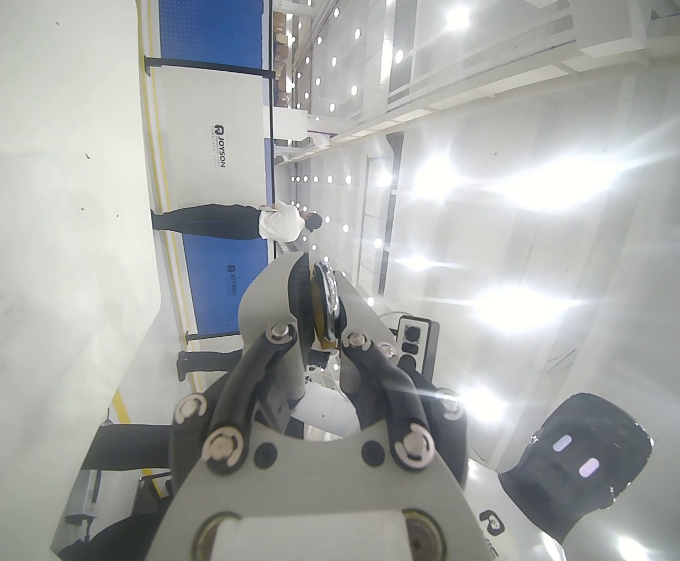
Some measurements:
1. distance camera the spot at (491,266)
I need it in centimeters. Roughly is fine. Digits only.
276
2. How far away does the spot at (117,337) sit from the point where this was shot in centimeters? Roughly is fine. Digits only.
37
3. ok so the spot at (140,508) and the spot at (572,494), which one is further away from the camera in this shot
spot at (140,508)
